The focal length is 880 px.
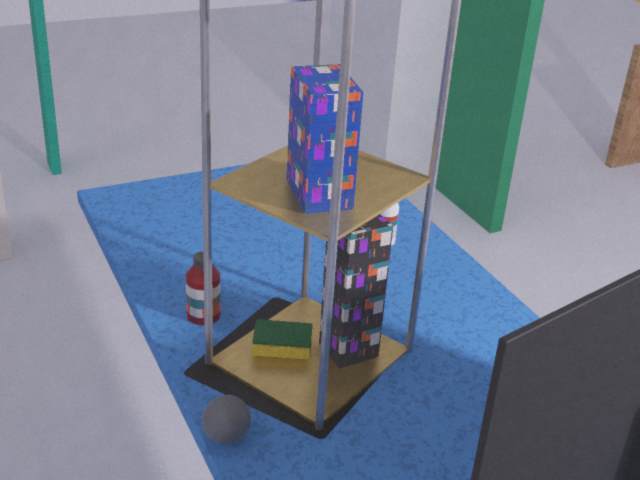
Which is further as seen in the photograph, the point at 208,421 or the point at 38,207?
the point at 38,207

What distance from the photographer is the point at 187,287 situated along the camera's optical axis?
4.664ft

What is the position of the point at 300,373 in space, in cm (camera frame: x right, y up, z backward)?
(-3.0, -20.4, -134.6)

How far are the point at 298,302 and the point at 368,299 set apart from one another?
0.220 metres

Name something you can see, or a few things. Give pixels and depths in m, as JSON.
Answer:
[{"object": "sponge", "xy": [282, 339], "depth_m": 1.367}, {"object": "ball", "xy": [226, 419], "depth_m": 1.178}]

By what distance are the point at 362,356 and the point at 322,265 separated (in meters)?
0.289

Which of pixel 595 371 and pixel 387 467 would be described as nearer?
pixel 595 371

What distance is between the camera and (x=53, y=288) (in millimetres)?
2998

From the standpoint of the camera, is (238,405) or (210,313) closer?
(238,405)

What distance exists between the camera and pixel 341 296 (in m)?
1.301

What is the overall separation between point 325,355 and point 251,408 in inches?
6.78

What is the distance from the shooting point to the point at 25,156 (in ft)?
12.567

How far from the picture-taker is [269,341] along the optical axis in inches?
53.59

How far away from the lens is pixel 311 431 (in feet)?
4.091

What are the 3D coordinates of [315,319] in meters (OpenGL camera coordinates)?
(-0.007, -0.132, -1.467)

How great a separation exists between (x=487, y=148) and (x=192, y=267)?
2.181 meters

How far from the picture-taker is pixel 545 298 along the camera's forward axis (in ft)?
10.204

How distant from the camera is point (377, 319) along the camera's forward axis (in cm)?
134.6
